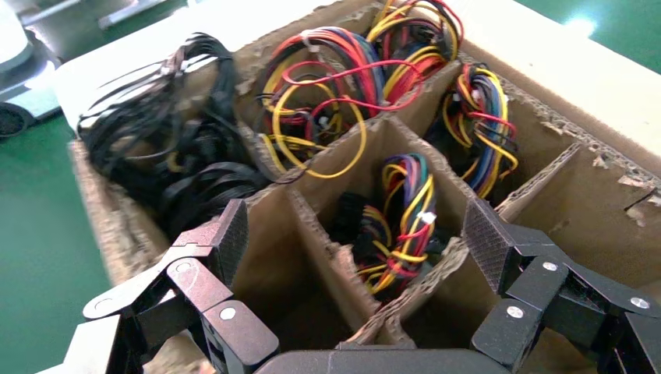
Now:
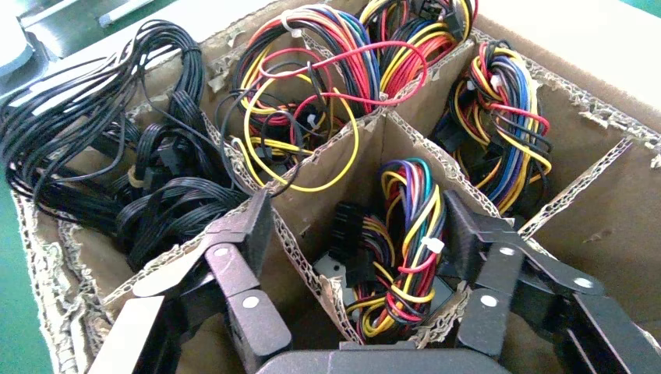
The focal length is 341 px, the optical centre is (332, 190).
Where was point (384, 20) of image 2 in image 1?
[387, 42]
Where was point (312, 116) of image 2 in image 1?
[324, 118]
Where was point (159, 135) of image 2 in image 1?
[197, 128]
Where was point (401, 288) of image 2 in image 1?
[400, 251]
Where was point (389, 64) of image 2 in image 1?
[390, 77]
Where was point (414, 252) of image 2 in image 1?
[411, 223]
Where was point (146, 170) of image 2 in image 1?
[186, 157]
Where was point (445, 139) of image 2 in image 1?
[435, 140]
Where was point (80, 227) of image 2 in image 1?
[134, 201]
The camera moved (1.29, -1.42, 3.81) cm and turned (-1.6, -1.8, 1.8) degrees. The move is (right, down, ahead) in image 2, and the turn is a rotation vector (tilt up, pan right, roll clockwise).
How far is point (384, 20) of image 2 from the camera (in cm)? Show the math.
Match in image 1: (387, 42)
Lens distortion: small
Without the rotation = (387, 42) rotated by (1.6, 1.8, -1.8) degrees = (394, 28)
Parallax in x = 394 − 384 = 10 px
Pixels from centre = 394 − 332 = 62 px
Depth = (focal length × move right − pixels from centre × move ahead) / parallax = (341 × 1.29 − 62 × 3.81) / 10 = (439.89 − 236.22) / 10 = 203.67 / 10 = 20.4 cm
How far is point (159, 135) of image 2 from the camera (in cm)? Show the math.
Match in image 1: (197, 128)
Lens distortion: small
Without the rotation = (197, 128) rotated by (1.6, 1.8, -1.8) degrees = (207, 123)
Parallax in x = 207 − 159 = 48 px
Pixels from centre = 207 − 332 = -125 px
Depth = (focal length × move right − pixels from centre × move ahead) / parallax = (341 × 1.29 − (-125) × 3.81) / 48 = (439.89 − (-476.25)) / 48 = 916.14 / 48 = 19.1 cm
